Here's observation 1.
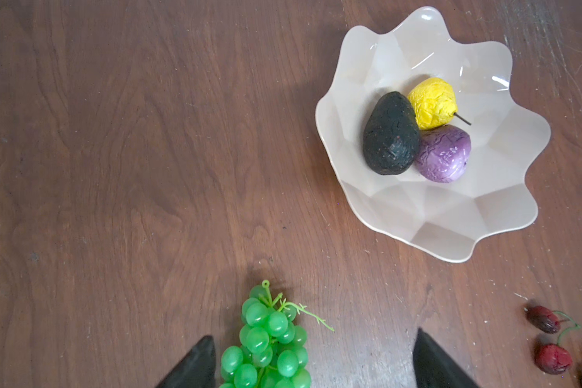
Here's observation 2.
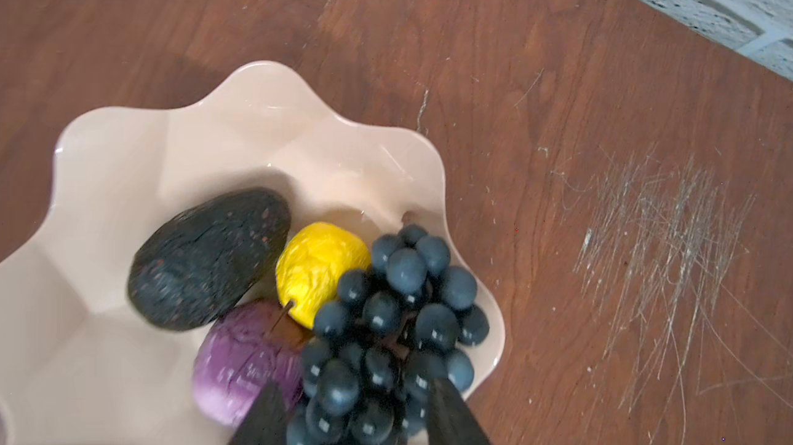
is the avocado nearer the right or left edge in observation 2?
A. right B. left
B.

